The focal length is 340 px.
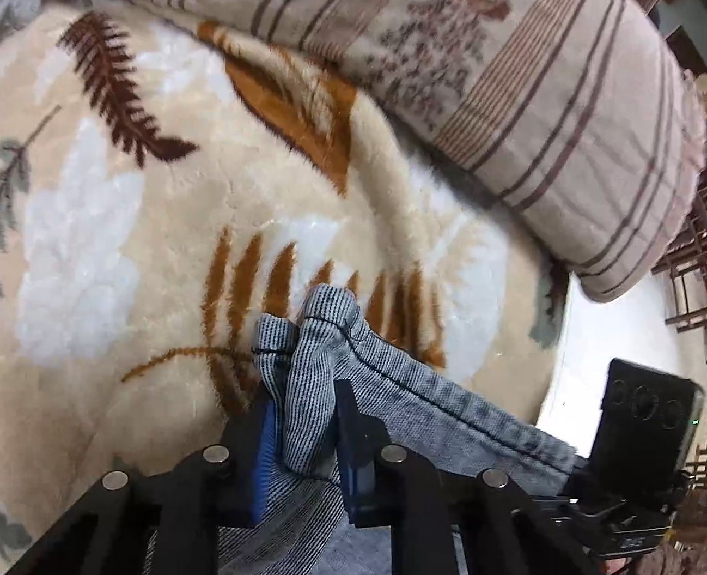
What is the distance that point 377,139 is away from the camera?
0.180 meters

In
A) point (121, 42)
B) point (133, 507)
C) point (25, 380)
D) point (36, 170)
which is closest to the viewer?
point (133, 507)

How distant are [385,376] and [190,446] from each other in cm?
9.2

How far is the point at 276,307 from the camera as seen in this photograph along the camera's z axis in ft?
0.499

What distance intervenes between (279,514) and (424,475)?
0.063 metres

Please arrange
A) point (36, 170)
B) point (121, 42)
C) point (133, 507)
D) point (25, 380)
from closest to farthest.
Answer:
1. point (133, 507)
2. point (25, 380)
3. point (36, 170)
4. point (121, 42)

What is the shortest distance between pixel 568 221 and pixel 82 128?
0.313m

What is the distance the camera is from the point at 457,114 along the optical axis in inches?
6.72

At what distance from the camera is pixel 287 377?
11.9cm

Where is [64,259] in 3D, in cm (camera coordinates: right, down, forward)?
(-14.3, -1.6, 12.2)

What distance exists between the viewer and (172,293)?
138 mm

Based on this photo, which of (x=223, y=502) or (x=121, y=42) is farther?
(x=121, y=42)

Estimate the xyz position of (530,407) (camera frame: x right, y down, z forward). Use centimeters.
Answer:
(12.9, 8.2, 20.4)

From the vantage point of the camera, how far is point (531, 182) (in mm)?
180

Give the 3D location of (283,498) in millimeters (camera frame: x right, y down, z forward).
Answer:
(-23, 76, 102)

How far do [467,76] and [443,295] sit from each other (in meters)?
0.130

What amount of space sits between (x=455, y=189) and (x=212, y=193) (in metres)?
0.151

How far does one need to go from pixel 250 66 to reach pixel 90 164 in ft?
0.394

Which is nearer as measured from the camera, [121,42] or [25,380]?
[25,380]

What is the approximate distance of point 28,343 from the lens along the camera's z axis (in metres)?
0.104

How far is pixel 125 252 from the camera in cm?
13.5

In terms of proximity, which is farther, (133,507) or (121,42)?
(121,42)

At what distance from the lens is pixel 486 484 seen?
71 mm
